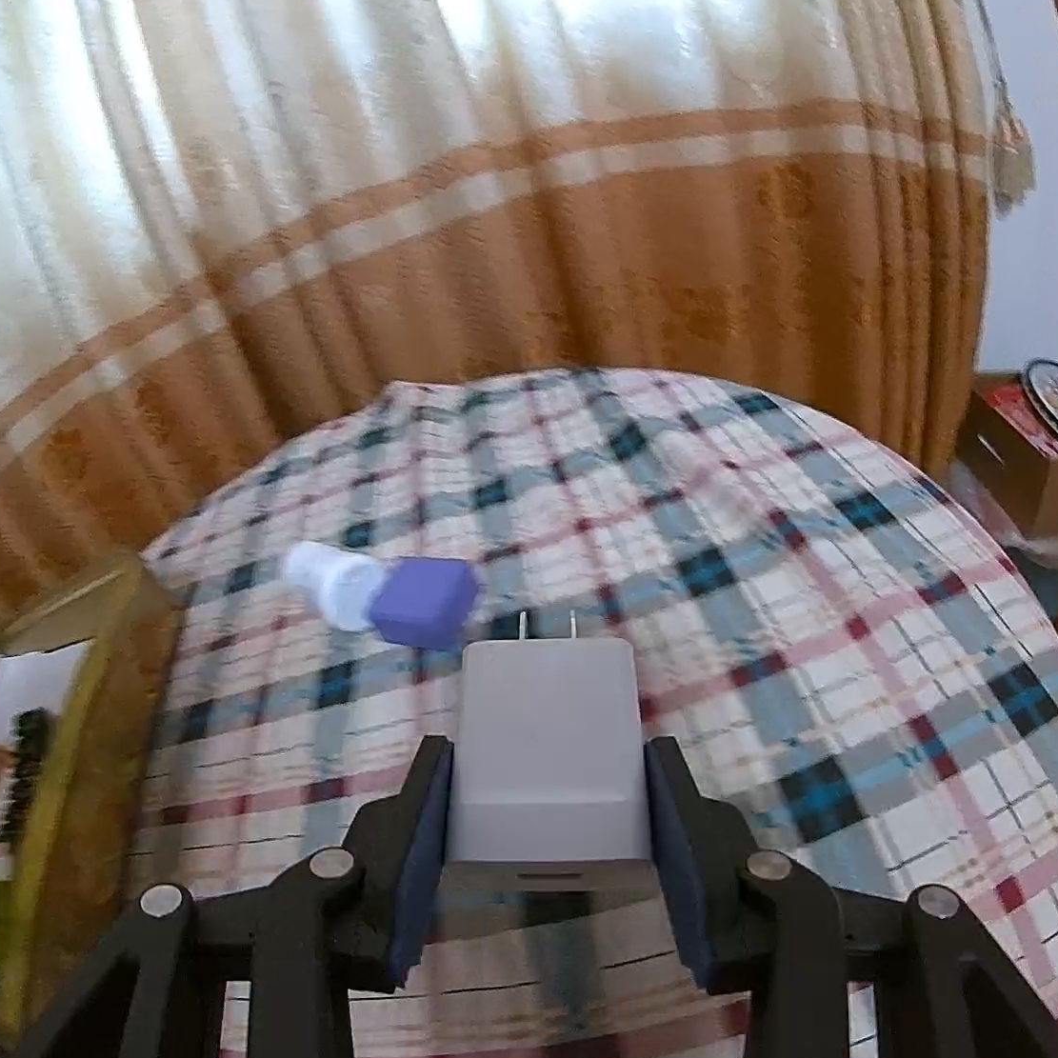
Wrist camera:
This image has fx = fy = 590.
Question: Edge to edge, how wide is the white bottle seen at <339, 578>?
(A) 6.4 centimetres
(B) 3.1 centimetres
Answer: (B) 3.1 centimetres

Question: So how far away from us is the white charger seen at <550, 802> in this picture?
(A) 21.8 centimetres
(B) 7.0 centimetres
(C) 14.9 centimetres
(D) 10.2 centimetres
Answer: (D) 10.2 centimetres

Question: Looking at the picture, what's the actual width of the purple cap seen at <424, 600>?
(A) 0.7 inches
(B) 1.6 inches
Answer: (B) 1.6 inches

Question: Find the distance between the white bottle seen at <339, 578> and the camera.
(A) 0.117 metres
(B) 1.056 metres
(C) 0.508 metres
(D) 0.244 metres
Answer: (D) 0.244 metres

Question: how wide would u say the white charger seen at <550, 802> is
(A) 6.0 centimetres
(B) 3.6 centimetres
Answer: (B) 3.6 centimetres

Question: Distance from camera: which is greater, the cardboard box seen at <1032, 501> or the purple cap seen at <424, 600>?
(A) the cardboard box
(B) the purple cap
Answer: (A) the cardboard box

